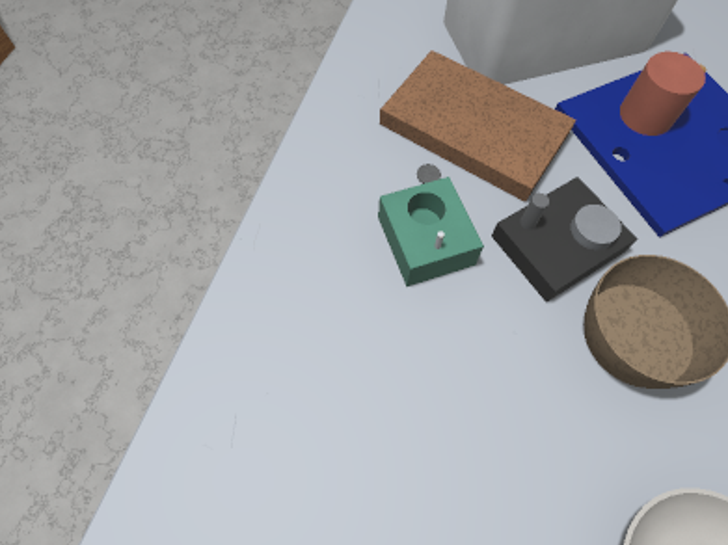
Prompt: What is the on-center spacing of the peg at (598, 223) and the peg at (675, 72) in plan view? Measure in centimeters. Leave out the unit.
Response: 15.1

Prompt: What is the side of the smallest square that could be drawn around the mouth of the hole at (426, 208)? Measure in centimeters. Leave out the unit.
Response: 3.0

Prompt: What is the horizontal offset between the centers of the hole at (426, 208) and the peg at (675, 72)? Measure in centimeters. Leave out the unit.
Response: 24.0

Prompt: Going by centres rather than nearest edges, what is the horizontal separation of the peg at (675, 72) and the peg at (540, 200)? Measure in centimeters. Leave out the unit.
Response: 17.7

